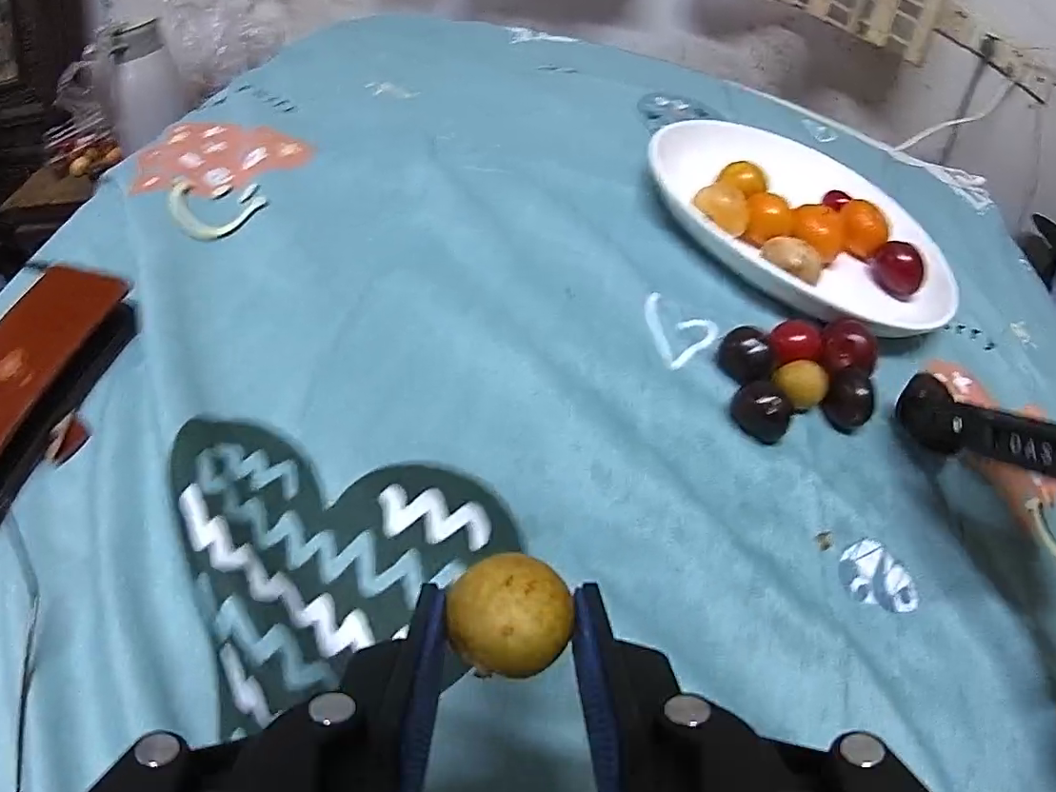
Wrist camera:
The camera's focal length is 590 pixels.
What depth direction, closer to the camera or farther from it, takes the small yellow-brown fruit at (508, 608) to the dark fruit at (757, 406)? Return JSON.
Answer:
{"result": "farther"}
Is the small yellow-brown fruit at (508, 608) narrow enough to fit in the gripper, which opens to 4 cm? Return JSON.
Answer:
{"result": true}
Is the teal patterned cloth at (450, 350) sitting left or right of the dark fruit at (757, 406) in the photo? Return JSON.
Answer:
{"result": "left"}
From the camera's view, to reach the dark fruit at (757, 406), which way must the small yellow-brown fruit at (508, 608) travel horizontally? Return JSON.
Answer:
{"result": "right"}
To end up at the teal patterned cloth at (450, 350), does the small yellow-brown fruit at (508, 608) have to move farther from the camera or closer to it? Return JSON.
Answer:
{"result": "farther"}
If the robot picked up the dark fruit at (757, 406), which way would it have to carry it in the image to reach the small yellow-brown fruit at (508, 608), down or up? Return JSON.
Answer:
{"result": "down"}
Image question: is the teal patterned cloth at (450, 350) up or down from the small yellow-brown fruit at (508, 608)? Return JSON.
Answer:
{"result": "up"}
